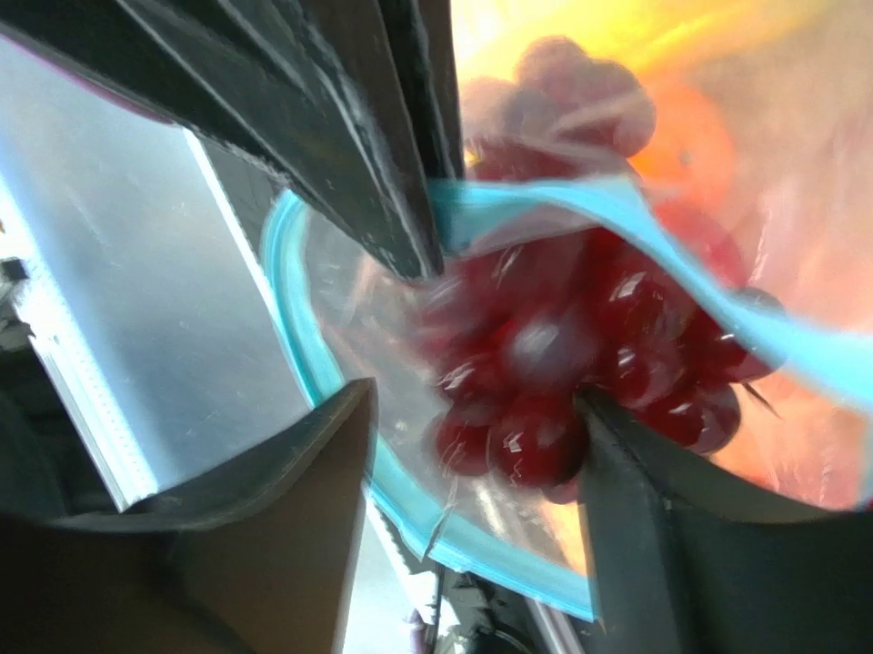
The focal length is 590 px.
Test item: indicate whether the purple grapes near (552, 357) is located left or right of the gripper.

right

